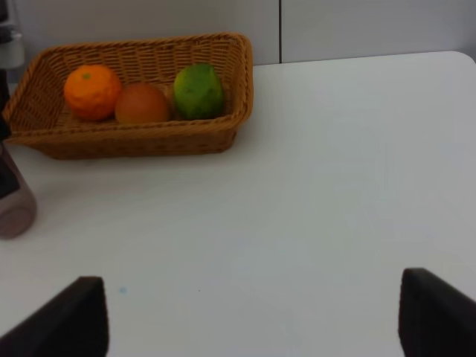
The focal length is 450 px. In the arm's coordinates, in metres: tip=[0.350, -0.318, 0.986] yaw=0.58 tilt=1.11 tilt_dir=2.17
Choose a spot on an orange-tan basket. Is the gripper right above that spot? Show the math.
Orange-tan basket: pixel (134, 142)
Where the gripper would land: below the image
Error right in the image ≈ -0.133 m
Error up in the image ≈ 0.321 m
Image right, in the arm's axes = (cos(yaw), sin(yaw)) = (cos(0.58), sin(0.58)) = (0.836, 0.548)
Image up, in the arm's axes = (-sin(yaw), cos(yaw)) = (-0.548, 0.836)
Move = error right · image right + error up · image up = -0.133 · (0.836, 0.548) + 0.321 · (-0.548, 0.836) = (-0.287, 0.195) m
Goal = tip + move = (0.350, -0.318) + (-0.287, 0.195) = (0.063, -0.123) m
Length of the move = √((-0.287)² + 0.195²) = 0.347 m
Lined up (within 0.02 m)? 0.347 ≥ 0.02, so no
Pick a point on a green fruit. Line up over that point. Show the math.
Green fruit: pixel (197, 91)
Where the gripper would land: below the image
Error right in the image ≈ -0.060 m
Error up in the image ≈ 0.373 m
Image right, in the arm's axes = (cos(yaw), sin(yaw)) = (cos(0.58), sin(0.58)) = (0.836, 0.548)
Image up, in the arm's axes = (-sin(yaw), cos(yaw)) = (-0.548, 0.836)
Move = error right · image right + error up · image up = -0.060 · (0.836, 0.548) + 0.373 · (-0.548, 0.836) = (-0.255, 0.279) m
Goal = tip + move = (0.350, -0.318) + (-0.255, 0.279) = (0.095, -0.039) m
Length of the move = √((-0.255)² + 0.279²) = 0.378 m
Lined up to begin with (within 0.02 m)? 0.378 ≥ 0.02, so no
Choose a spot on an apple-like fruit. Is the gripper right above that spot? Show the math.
Apple-like fruit: pixel (143, 104)
Where the gripper would land: below the image
Error right in the image ≈ -0.124 m
Error up in the image ≈ 0.365 m
Image right, in the arm's axes = (cos(yaw), sin(yaw)) = (cos(0.58), sin(0.58)) = (0.836, 0.548)
Image up, in the arm's axes = (-sin(yaw), cos(yaw)) = (-0.548, 0.836)
Move = error right · image right + error up · image up = -0.124 · (0.836, 0.548) + 0.365 · (-0.548, 0.836) = (-0.304, 0.237) m
Goal = tip + move = (0.350, -0.318) + (-0.304, 0.237) = (0.046, -0.081) m
Length of the move = √((-0.304)² + 0.237²) = 0.385 m
Lined up (within 0.02 m)? 0.385 ≥ 0.02, so no
